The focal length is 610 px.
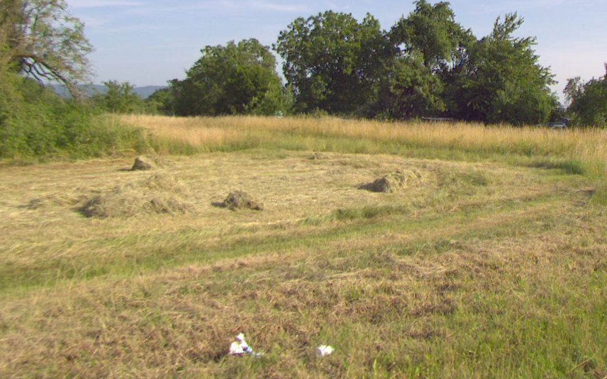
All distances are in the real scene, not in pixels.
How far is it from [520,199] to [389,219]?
3602mm

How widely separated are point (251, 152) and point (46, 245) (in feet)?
52.1

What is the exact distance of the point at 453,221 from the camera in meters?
11.0

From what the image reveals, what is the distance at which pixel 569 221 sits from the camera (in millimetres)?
10249

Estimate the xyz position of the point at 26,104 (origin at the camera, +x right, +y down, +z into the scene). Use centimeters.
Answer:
(-964, -298, 2310)

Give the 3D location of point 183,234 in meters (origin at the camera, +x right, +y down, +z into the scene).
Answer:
(-1.84, 0.67, 10.15)

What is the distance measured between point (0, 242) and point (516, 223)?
25.2ft

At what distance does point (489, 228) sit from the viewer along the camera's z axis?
9412mm

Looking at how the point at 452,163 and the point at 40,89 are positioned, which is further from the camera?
the point at 40,89

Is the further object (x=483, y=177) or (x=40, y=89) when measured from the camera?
(x=40, y=89)

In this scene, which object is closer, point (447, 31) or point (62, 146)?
point (62, 146)

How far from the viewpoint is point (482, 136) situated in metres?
27.4

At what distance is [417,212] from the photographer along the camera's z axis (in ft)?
39.7

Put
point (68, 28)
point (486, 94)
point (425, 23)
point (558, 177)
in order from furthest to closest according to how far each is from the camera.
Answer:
point (425, 23) > point (486, 94) > point (68, 28) > point (558, 177)

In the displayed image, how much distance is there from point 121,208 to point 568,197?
907 cm

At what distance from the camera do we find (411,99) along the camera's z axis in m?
46.9

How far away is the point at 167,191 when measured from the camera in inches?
528

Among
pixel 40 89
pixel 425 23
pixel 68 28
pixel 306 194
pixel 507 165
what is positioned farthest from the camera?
pixel 425 23

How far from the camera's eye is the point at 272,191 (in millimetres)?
14915

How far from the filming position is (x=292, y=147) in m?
26.2

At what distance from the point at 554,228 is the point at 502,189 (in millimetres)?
4872

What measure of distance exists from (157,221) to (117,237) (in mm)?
1551

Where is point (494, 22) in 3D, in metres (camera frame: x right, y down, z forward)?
(14.54, -12.13, 44.25)
